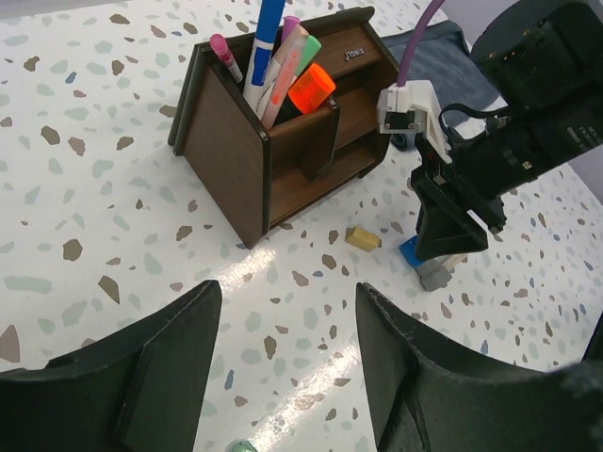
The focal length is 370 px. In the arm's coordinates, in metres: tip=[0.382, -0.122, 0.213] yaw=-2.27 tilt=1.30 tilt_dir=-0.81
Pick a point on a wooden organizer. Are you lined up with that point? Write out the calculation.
Wooden organizer: at (262, 174)
Spot straight below the gripper: (211, 349)
Offset right in the picture ≈ 0.011 m
Offset up in the picture ≈ 0.116 m
Picture right, in the arm's axes = (cos(yaw), sin(yaw)) = (cos(-2.27), sin(-2.27)) = (-0.644, -0.765)
Picture up, in the arm's axes = (-sin(yaw), cos(yaw)) = (0.765, -0.644)
Move = offset right · picture right + offset up · picture up = 0.011 · (-0.644, -0.765) + 0.116 · (0.765, -0.644) = (0.082, -0.083) m
Goal = tip + move = (0.382, -0.122) + (0.082, -0.083) = (0.464, -0.205) m
Distance to move = √(0.082² + (-0.083)²) = 0.117 m
Lined up (within 0.02 m)? 0.117 ≥ 0.02, so no
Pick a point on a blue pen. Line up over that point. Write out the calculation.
Blue pen: at (267, 27)
Spot straight below the gripper: (211, 349)
Offset right in the picture ≈ -0.008 m, ignoring height (the point only appears right of the landing spot because of the viewpoint)
Offset up in the picture ≈ 0.197 m
Picture right, in the arm's axes = (cos(yaw), sin(yaw)) = (cos(-2.27), sin(-2.27)) = (-0.644, -0.765)
Picture up, in the arm's axes = (-sin(yaw), cos(yaw)) = (0.765, -0.644)
Move = offset right · picture right + offset up · picture up = -0.008 · (-0.644, -0.765) + 0.197 · (0.765, -0.644) = (0.156, -0.121) m
Goal = tip + move = (0.382, -0.122) + (0.156, -0.121) = (0.538, -0.243) m
Distance to move = √(0.156² + (-0.121)²) = 0.197 m
Lined up to begin with (within 0.02 m)? 0.197 ≥ 0.02, so no
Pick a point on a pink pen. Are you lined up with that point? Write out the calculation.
Pink pen: at (219, 44)
Spot straight below the gripper: (211, 349)
Offset right in the picture ≈ -0.038 m, ignoring height (the point only appears right of the landing spot because of the viewpoint)
Offset up in the picture ≈ 0.163 m
Picture right, in the arm's axes = (cos(yaw), sin(yaw)) = (cos(-2.27), sin(-2.27)) = (-0.644, -0.765)
Picture up, in the arm's axes = (-sin(yaw), cos(yaw)) = (0.765, -0.644)
Move = offset right · picture right + offset up · picture up = -0.038 · (-0.644, -0.765) + 0.163 · (0.765, -0.644) = (0.149, -0.076) m
Goal = tip + move = (0.382, -0.122) + (0.149, -0.076) = (0.531, -0.198) m
Distance to move = √(0.149² + (-0.076)²) = 0.167 m
Lined up (within 0.02 m)? 0.167 ≥ 0.02, so no
